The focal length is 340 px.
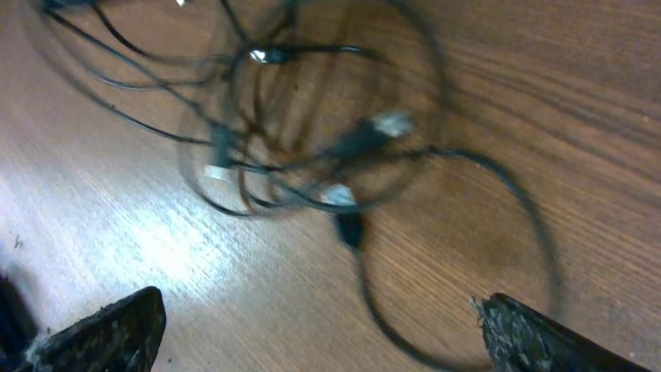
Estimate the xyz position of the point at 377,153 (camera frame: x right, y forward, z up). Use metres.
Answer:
(0.027, 0.185, 0.017)

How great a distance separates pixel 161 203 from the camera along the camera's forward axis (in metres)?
0.253

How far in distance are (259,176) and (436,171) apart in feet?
0.361

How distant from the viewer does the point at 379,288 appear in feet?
0.559

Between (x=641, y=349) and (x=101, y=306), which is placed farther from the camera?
(x=101, y=306)

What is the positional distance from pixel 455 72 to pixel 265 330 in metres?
0.177

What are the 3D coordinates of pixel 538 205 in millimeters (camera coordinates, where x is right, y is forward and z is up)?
(93, 147, -9)

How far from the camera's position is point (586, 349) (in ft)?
0.205

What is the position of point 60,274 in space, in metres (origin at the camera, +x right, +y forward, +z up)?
(-0.236, 0.294, -0.079)

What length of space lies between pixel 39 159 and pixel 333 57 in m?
0.338

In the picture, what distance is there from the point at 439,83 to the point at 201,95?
175mm

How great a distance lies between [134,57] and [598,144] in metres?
0.351

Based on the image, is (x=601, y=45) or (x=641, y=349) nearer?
(x=641, y=349)

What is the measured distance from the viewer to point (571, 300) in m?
0.136

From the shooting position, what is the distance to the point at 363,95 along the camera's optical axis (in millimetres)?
196

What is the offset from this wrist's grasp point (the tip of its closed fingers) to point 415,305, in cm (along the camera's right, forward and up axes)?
(4.3, 6.7, -2.3)

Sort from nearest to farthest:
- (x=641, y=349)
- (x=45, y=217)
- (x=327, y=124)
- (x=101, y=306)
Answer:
(x=641, y=349), (x=327, y=124), (x=101, y=306), (x=45, y=217)

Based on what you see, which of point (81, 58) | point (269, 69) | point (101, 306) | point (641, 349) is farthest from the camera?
point (81, 58)

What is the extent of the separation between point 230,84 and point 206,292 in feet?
0.482

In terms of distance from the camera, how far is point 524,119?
6.15 inches

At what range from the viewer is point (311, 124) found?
0.208 metres

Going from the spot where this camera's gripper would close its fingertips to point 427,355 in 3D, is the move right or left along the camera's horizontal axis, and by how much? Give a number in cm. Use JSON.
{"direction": "right", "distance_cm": 4.6}

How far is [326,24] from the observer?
0.712ft

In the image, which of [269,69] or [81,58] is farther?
[81,58]

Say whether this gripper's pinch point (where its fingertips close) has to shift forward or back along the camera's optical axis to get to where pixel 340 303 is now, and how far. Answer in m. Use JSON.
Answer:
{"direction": "forward", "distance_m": 0.083}

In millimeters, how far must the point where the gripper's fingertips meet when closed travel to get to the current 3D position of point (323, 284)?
92

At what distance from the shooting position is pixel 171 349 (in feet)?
0.729
